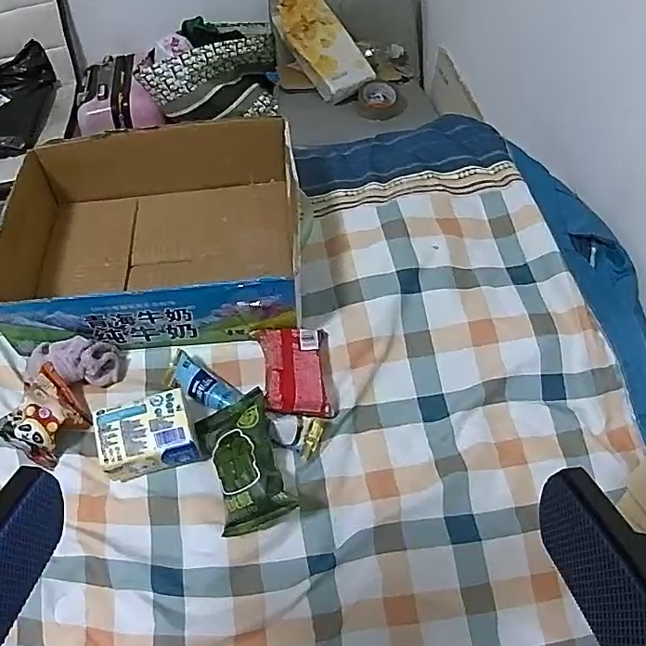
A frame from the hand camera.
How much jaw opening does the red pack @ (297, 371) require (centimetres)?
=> 6.3
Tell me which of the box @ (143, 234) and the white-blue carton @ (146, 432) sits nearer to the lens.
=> white-blue carton
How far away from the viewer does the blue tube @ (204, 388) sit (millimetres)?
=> 556
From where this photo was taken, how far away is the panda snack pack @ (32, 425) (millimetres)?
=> 504
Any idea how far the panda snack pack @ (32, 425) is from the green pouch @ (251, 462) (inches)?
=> 8.6
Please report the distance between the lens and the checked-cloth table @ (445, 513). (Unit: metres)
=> 0.506
